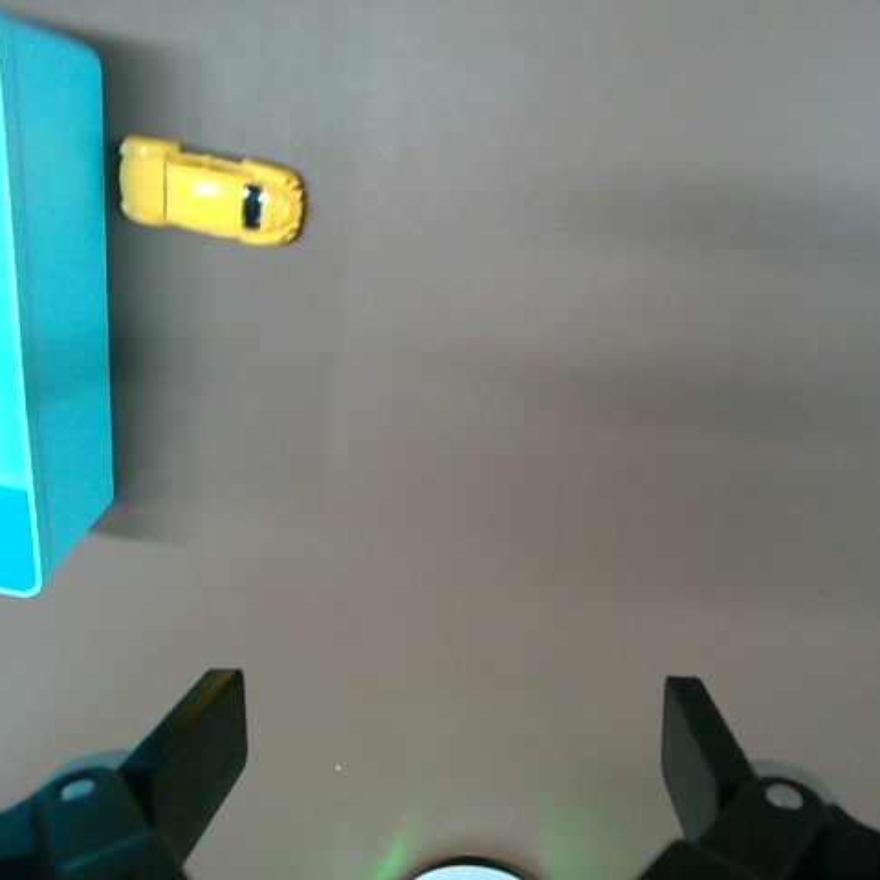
side shift to align with the yellow beetle car at x=248, y=200 (millimetres): left: 133
the yellow beetle car at x=248, y=200 depth (millimetres): 401
